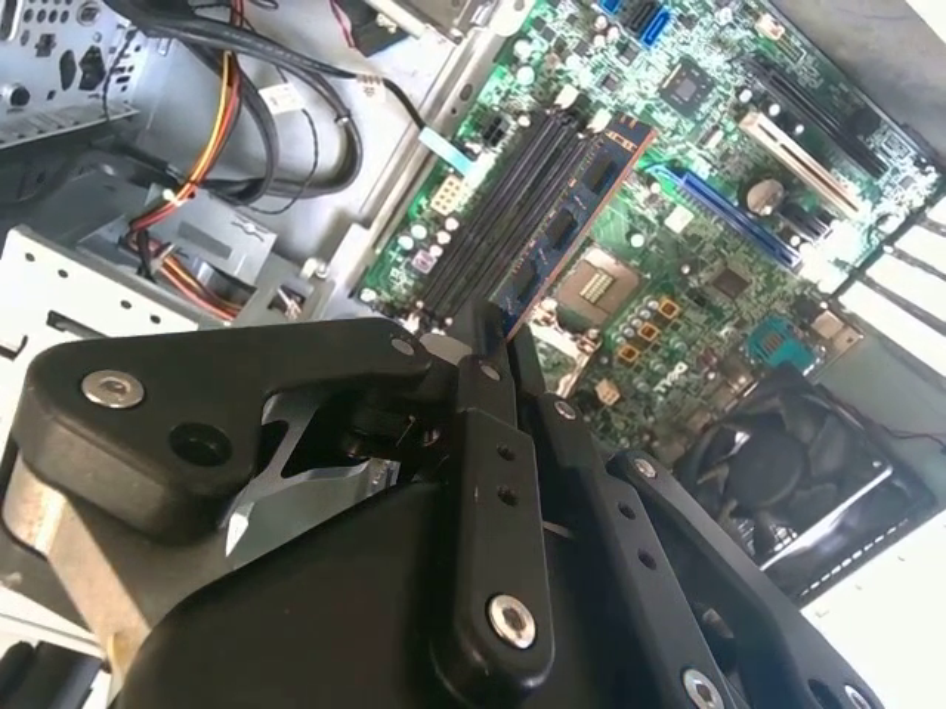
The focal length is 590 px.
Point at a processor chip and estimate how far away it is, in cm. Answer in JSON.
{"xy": [688, 87], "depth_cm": 29.9}
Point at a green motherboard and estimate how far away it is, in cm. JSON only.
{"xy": [770, 183], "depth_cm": 31.9}
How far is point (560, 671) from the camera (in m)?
0.065
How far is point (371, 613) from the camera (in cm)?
6.4
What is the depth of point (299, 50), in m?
0.296
